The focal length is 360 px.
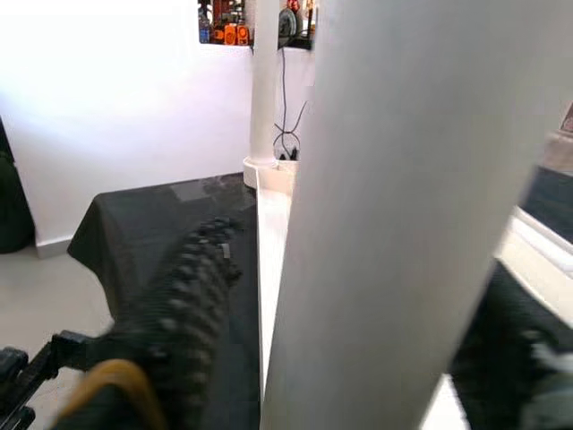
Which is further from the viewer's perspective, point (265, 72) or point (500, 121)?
point (265, 72)

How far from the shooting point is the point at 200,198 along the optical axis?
1.543ft

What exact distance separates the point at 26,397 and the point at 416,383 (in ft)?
0.81

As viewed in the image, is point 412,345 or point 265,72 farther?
point 265,72

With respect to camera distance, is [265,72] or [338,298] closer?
[338,298]

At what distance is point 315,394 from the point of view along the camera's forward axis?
2.57 inches

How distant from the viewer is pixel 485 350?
0.06 metres

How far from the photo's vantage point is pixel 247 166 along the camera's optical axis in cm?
51.2

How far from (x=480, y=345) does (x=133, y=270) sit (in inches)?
12.97

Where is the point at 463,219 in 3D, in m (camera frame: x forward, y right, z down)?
(0.056, 0.028, 0.001)

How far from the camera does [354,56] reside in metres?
0.05

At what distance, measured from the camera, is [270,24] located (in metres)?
0.45

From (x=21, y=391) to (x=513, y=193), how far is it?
0.27 m

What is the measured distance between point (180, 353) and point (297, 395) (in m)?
0.02

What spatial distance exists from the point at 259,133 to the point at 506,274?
478mm

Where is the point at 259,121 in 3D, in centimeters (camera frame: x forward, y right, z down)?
(51.4, -3.9, -12.7)

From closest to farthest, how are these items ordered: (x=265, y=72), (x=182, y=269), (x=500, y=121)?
(x=500, y=121) < (x=182, y=269) < (x=265, y=72)

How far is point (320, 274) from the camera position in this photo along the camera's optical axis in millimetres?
60

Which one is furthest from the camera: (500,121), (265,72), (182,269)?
(265,72)

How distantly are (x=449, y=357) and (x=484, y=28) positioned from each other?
0.05 m

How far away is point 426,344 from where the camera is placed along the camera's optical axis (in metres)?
0.06

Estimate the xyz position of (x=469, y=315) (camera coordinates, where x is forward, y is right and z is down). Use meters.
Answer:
(0.063, 0.032, 0.018)

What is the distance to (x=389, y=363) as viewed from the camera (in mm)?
59
